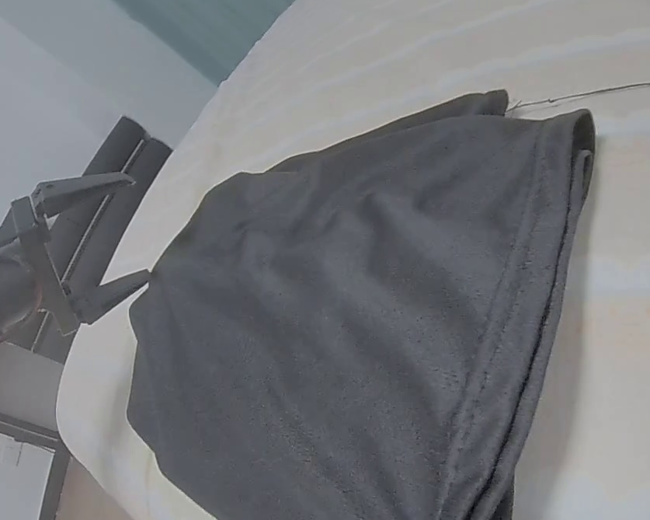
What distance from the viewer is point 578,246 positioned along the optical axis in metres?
0.125

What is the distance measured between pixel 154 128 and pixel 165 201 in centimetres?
179.8

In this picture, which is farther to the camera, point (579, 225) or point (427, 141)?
point (427, 141)

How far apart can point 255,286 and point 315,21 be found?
580mm

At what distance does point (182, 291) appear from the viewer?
0.919ft

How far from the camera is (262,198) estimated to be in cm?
27.5

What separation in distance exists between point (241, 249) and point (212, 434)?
0.111 meters

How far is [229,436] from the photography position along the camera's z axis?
0.174 meters

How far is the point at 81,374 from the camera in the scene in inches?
20.06

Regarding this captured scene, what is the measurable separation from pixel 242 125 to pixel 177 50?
6.974 feet

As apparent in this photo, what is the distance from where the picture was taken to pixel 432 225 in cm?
15.3

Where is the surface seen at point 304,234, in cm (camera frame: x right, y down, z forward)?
(-1.0, -1.3, 21.1)

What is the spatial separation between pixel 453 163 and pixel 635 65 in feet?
0.356

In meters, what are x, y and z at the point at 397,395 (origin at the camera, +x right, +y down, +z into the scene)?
(0.022, 0.042, 0.121)

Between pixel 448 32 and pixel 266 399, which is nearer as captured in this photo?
pixel 266 399

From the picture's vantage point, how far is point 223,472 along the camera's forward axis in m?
0.168

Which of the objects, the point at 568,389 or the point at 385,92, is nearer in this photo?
the point at 568,389

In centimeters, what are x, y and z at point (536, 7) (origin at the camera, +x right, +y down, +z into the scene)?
(13.3, -18.4, 24.2)

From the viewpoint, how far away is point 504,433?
92 millimetres

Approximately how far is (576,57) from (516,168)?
4.28 inches

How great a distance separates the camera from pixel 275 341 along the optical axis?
0.591ft

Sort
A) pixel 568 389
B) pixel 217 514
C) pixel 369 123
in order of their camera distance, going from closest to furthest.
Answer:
pixel 568 389
pixel 217 514
pixel 369 123

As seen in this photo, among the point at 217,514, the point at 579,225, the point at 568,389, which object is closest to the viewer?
the point at 568,389
